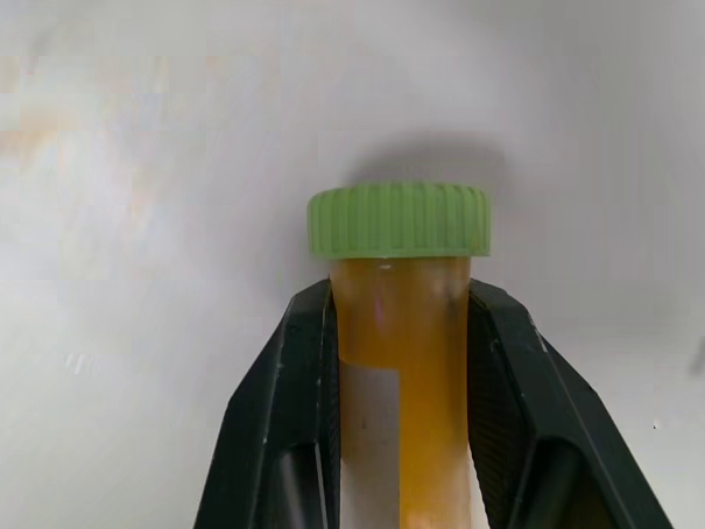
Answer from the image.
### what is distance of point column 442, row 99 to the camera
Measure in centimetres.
10.0 cm

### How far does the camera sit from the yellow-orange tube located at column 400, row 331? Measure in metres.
0.078 m

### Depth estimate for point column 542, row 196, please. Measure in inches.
4.0 in

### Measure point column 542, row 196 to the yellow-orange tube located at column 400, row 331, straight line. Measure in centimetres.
4.9 cm

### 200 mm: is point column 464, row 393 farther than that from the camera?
No

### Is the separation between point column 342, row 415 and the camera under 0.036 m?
No

